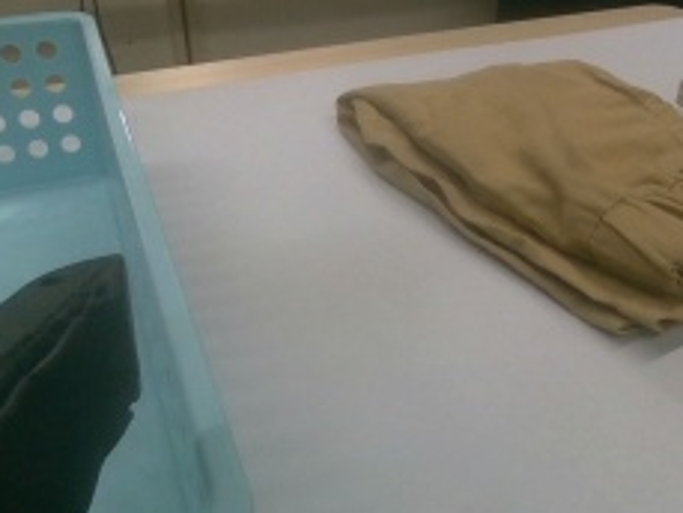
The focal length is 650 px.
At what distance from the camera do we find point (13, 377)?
6.8 centimetres

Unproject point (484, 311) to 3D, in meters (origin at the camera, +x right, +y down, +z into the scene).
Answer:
(0.058, 0.022, 0.262)

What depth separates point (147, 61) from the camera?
1.463m

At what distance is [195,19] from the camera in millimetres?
1480

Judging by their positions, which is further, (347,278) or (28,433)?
(347,278)

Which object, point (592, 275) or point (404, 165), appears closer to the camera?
point (592, 275)

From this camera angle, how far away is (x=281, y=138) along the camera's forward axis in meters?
0.381

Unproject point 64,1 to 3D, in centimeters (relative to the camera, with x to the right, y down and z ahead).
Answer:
(-56.2, -51.9, 131.9)

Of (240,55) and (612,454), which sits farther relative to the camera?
(240,55)

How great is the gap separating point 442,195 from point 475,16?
1.641 m

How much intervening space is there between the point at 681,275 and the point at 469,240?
0.091m

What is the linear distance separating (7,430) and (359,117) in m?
0.314

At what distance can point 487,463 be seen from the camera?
204 millimetres

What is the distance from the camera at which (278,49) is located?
62.94 inches

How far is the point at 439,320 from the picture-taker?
0.257 m

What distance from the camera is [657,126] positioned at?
1.127ft

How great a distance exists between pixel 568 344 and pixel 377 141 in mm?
151

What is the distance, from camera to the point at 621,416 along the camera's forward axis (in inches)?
8.62

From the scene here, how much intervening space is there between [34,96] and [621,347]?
0.282m

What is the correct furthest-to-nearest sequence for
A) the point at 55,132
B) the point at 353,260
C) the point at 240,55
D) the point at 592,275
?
the point at 240,55 > the point at 55,132 > the point at 353,260 > the point at 592,275

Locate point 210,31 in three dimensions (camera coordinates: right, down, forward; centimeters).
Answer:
(-30.5, -52.7, 151.1)

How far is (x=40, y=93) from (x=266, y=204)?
117 millimetres

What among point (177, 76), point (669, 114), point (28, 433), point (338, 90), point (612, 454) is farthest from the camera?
point (177, 76)
